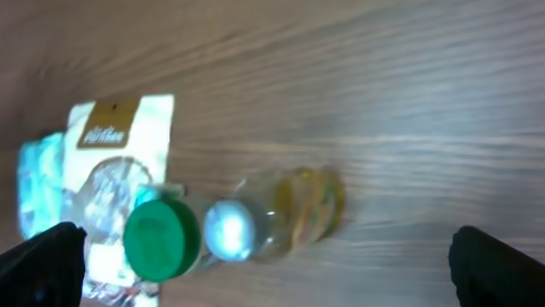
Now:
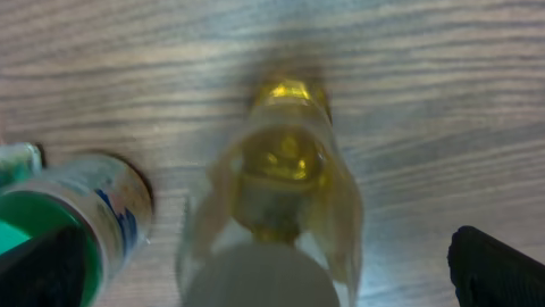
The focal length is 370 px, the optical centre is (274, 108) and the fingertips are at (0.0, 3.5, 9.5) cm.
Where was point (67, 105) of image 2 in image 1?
[204, 167]
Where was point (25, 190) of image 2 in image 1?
[176, 200]
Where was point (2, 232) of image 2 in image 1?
[166, 209]
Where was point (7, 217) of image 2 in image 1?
[168, 204]
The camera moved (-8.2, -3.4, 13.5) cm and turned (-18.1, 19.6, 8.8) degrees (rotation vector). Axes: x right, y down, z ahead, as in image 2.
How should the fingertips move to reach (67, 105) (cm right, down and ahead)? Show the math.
In image 1: (204, 167)
Lens distortion: small
With the camera's turn undone = (204, 167) rotated by (18.1, -19.6, -8.8) degrees = (60, 71)
Disparity in y = 71 − 105 = -34 px
Pixels from centre = 71 − 108 = -37 px
Depth = (focal length × move down − pixels from centre × move ahead) ÷ disparity = (370 × (-3.4) − (-37) × 13.5) ÷ (-34) = (-1258 − (-499.5)) ÷ (-34) = -758.5 ÷ (-34) = 22.3 cm
Right of the camera ≈ -12.6 cm
Down from the camera ≈ -0.2 cm
Offset = (right, down, depth) − fingertips = (-12.6, -0.2, 22.3) − (0.0, 3.5, 9.5) = (-12.6, -3.7, 12.8) cm
Would closing now pinch that exact spot? no
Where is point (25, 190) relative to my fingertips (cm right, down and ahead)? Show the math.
In image 1: (176, 200)
Lens distortion: small
With the camera's turn undone = (176, 200) rotated by (18.1, -19.6, -8.8) degrees = (36, 112)
Disparity in y = 112 − 190 = -78 px
Pixels from centre = 112 − 108 = 4 px
Depth = (focal length × move down − pixels from centre × move ahead) ÷ disparity = (370 × (-3.4) − 4 × 13.5) ÷ (-78) = (-1258 − 54) ÷ (-78) = -1312 ÷ (-78) = 16.8 cm
Right of the camera ≈ -11.5 cm
Down from the camera ≈ 3.8 cm
Offset = (right, down, depth) − fingertips = (-11.5, 3.8, 16.8) − (0.0, 3.5, 9.5) = (-11.5, 0.3, 7.3) cm
Would closing now pinch that exact spot? no
